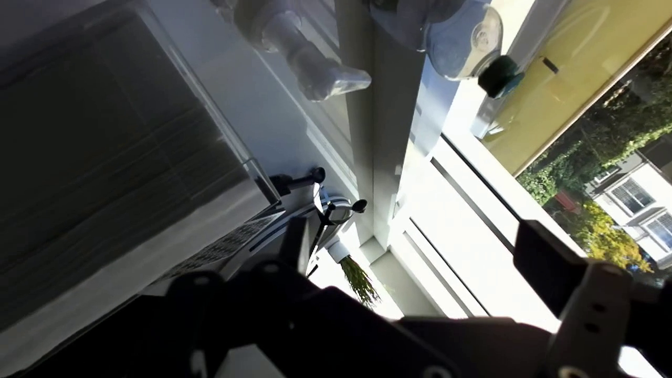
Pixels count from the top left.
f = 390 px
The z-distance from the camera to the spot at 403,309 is 1.954 metres.
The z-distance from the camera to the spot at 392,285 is 2.002 metres.
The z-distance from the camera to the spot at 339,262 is 1.599 metres.
